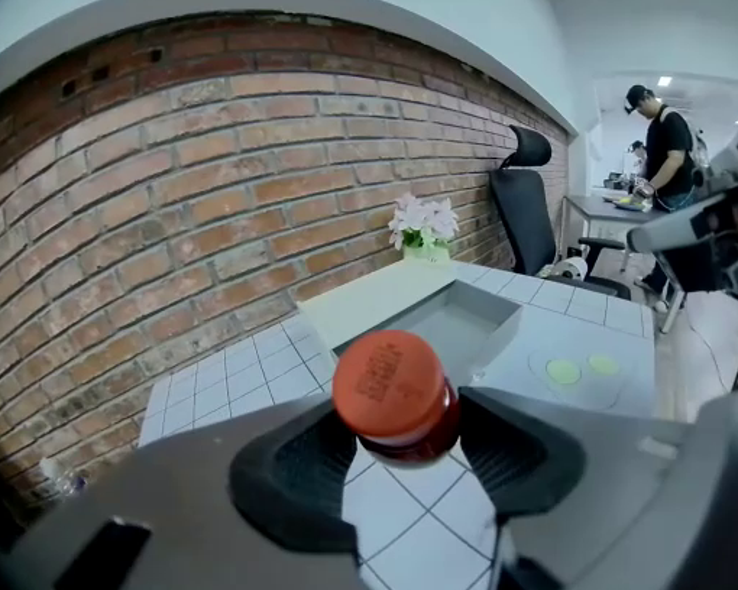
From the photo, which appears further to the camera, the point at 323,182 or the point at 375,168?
the point at 375,168

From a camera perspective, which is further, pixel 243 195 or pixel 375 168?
pixel 375 168

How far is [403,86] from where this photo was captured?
46.9 cm

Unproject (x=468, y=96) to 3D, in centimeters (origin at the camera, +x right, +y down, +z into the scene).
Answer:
(35.8, -77.3, 59.7)

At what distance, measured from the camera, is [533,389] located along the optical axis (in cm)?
20.2

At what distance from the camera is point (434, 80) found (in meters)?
0.51

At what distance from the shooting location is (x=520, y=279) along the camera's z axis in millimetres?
417

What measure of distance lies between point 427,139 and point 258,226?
54.9 cm

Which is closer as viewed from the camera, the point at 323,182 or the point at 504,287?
the point at 504,287

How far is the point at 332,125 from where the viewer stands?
424mm

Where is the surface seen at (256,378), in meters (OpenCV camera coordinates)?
(-0.186, 0.136, 0.337)

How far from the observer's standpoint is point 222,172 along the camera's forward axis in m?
0.35

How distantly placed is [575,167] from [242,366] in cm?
315.1

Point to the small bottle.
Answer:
[392,381]

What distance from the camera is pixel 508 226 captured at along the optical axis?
28.33 inches

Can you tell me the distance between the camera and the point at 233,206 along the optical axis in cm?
38.2

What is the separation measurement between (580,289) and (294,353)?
1.863ft

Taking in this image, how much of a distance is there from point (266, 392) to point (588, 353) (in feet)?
1.51
